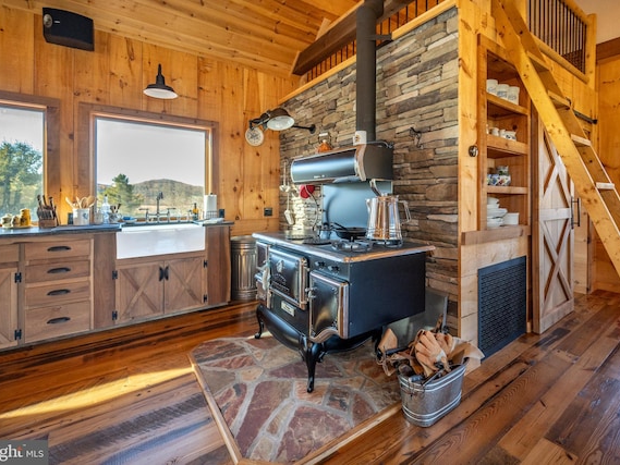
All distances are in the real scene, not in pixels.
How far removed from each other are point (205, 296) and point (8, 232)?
174cm

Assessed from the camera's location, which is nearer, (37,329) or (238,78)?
(37,329)

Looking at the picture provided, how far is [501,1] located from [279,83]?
9.20 ft

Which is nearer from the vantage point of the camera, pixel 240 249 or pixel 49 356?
pixel 49 356

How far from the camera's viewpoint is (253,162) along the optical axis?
4.28 metres

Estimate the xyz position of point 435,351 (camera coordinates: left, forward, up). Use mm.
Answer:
(-733, 1804, -692)

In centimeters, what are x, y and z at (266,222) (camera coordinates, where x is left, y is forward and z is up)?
(60, 444, 14)

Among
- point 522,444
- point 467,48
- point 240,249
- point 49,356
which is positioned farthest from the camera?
point 240,249

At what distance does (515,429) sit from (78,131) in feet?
14.1

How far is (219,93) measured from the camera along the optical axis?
13.0 feet

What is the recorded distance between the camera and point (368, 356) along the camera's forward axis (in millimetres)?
2474

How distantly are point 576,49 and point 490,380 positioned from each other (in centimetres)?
396

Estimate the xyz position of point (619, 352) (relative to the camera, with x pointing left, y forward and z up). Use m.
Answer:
(-2.49, 2.43, -0.96)

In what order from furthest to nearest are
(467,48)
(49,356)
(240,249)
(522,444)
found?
(240,249)
(49,356)
(467,48)
(522,444)

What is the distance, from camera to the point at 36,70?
9.96 ft

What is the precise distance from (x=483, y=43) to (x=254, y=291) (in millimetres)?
3340

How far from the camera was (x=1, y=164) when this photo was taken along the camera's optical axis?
3042 millimetres

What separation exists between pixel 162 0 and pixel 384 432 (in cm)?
420

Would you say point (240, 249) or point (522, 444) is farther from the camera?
point (240, 249)

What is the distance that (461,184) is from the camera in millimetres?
2120

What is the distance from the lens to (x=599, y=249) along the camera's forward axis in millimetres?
4039

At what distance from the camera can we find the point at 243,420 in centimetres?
177

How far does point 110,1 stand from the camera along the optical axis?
10.2 feet
